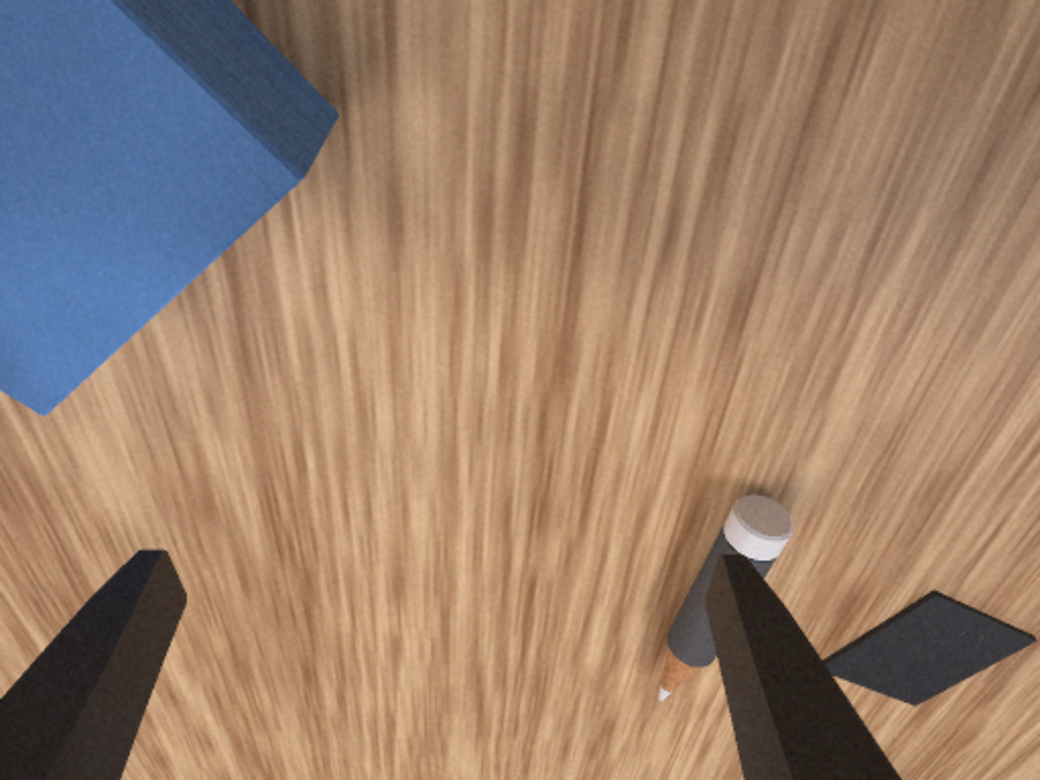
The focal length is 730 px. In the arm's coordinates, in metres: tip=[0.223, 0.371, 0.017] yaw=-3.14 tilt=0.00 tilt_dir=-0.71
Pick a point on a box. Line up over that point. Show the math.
Box: pixel (131, 169)
Where the gripper would land: (465, 355)
Error right in the image ≈ -0.055 m
Error up in the image ≈ 0.064 m
Image right, in the arm's axes = (cos(yaw), sin(yaw)) = (cos(-3.14), sin(-3.14)) = (-1.000, -0.002)
Image up, in the arm's axes = (-sin(yaw), cos(yaw)) = (0.002, -1.000)
Move = error right × image right + error up × image up = -0.055 × (-1.000, -0.002) + 0.064 × (0.002, -1.000) = (0.055, -0.064) m
Goal = tip + move = (0.223, 0.371) + (0.055, -0.064) = (0.278, 0.307) m
Length of the move = √(0.055² + (-0.064)²) = 0.084 m
Already lined up (within 0.02 m)? 0.084 ≥ 0.02, so no
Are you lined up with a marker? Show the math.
Marker: pixel (742, 533)
Where the gripper would land: (465, 355)
Error right in the image ≈ 0.084 m
Error up in the image ≈ -0.054 m
Image right, in the arm's axes = (cos(yaw), sin(yaw)) = (cos(-3.14), sin(-3.14)) = (-1.000, -0.002)
Image up, in the arm's axes = (-sin(yaw), cos(yaw)) = (0.002, -1.000)
Move = error right × image right + error up × image up = 0.084 × (-1.000, -0.002) + (-0.054) × (0.002, -1.000) = (-0.084, 0.054) m
Goal = tip + move = (0.223, 0.371) + (-0.084, 0.054) = (0.139, 0.425) m
Length of the move = √((-0.084)² + 0.054²) = 0.100 m
Lined up (within 0.02 m)? 0.100 ≥ 0.02, so no
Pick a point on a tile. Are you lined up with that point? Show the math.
Tile: pixel (927, 648)
Where the gripper would land: (465, 355)
Error right in the image ≈ 0.179 m
Error up in the image ≈ -0.137 m
Image right, in the arm's axes = (cos(yaw), sin(yaw)) = (cos(-3.14), sin(-3.14)) = (-1.000, -0.002)
Image up, in the arm's axes = (-sin(yaw), cos(yaw)) = (0.002, -1.000)
Move = error right × image right + error up × image up = 0.179 × (-1.000, -0.002) + (-0.137) × (0.002, -1.000) = (-0.179, 0.137) m
Goal = tip + move = (0.223, 0.371) + (-0.179, 0.137) = (0.044, 0.508) m
Length of the move = √((-0.179)² + 0.137²) = 0.225 m
Lined up (within 0.02 m)? 0.225 ≥ 0.02, so no
